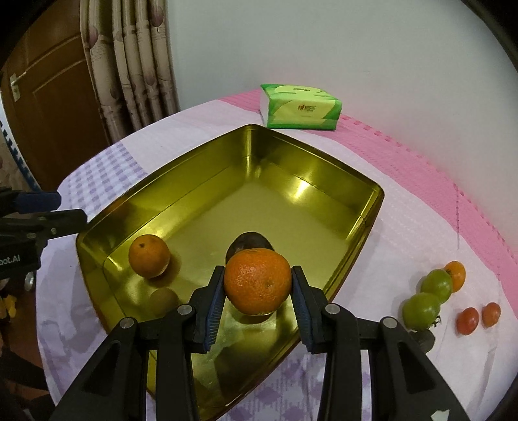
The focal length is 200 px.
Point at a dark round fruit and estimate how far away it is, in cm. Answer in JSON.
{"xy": [249, 241], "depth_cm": 14.5}
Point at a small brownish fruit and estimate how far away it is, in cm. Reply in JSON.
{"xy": [163, 300], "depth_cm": 11.9}
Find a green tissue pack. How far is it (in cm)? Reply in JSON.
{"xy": [299, 107], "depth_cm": 28.5}
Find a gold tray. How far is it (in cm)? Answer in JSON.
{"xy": [311, 155], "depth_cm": 19.9}
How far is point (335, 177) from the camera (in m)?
0.193
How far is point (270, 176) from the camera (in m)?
0.233
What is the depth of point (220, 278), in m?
0.103
